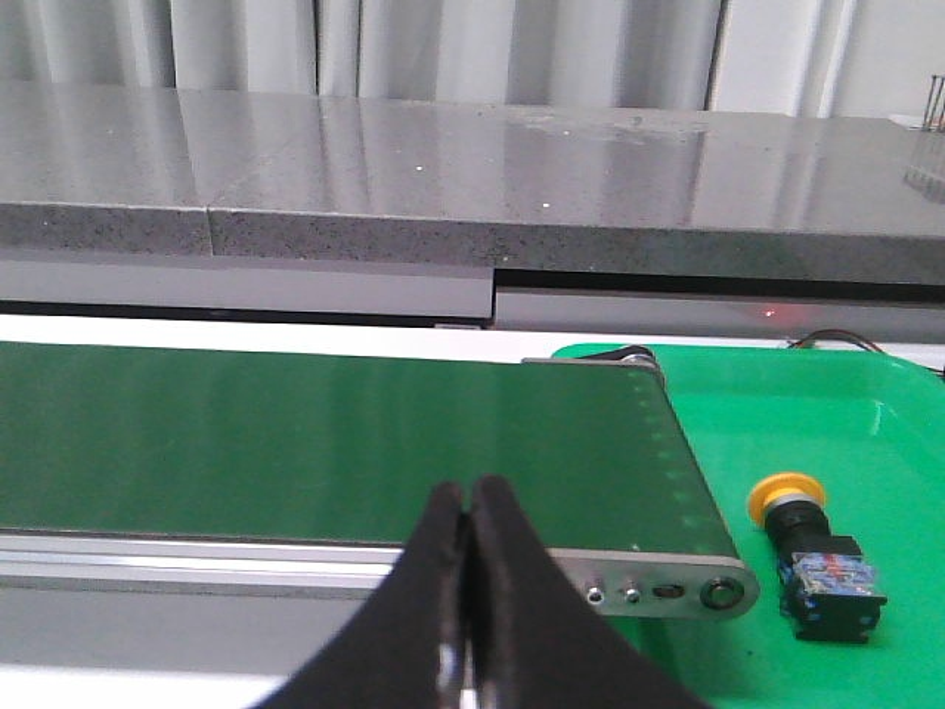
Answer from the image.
What's the left-right and up-down distance between where the gripper is pointing and the button near (x=817, y=557), in cm? Roughly is fine. Return JSON. Positive means left and up.
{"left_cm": -15, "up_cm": -14}
whats the distance gripper tips -> the green tray near (x=885, y=445)
Report lengths in cm. Roughly is fine. Return JSON.
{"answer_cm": 44}
How far does the hand have to reach forward to get level with the conveyor belt near (x=324, y=435), in cm? Roughly is fine. Return JSON.
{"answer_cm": 20}
How much more forward travel do the fingers need to be level with the button near (x=817, y=557), in cm? Roughly is fine. Return JSON.
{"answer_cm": 18}
right shift needed to reach the conveyor belt near (x=324, y=435)? Return JSON.
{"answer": false}
